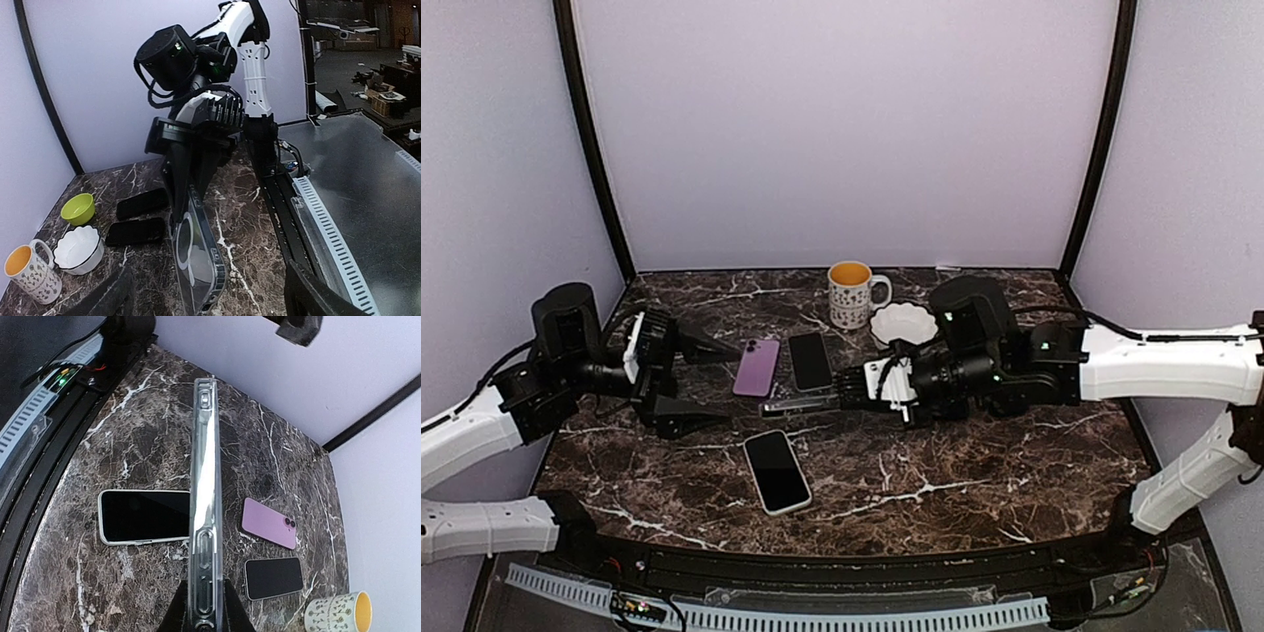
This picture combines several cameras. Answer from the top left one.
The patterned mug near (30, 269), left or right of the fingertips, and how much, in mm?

Left 344 millimeters

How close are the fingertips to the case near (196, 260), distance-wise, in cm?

7.4 centimeters

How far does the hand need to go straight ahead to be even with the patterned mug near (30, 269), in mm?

132 millimeters

